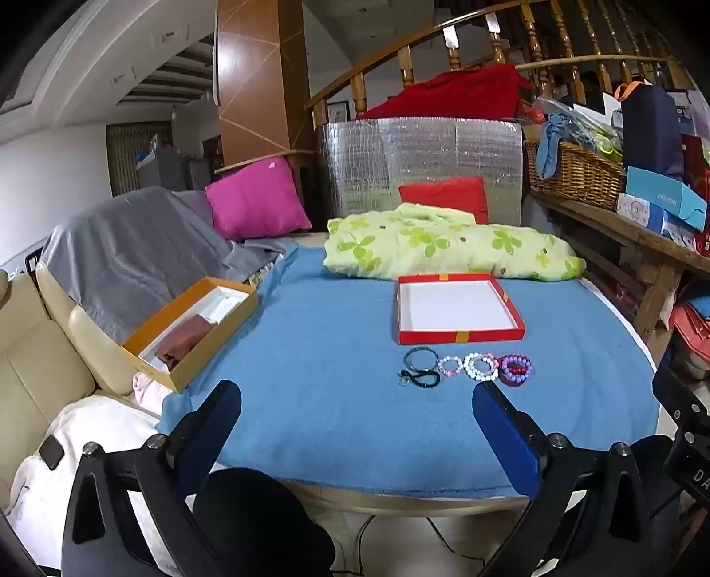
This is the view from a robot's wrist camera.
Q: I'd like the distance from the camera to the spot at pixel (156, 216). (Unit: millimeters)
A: That's 719 mm.
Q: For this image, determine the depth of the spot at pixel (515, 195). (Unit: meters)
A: I'd estimate 1.077 m.
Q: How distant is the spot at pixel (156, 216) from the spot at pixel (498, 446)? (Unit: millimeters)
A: Looks like 1038 mm.
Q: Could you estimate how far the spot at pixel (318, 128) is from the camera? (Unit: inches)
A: The spot at pixel (318, 128) sits about 45.6 in away.
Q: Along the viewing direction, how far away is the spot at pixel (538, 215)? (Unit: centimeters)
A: It's 112.5 cm away.
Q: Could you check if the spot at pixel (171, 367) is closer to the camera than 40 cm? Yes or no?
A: No
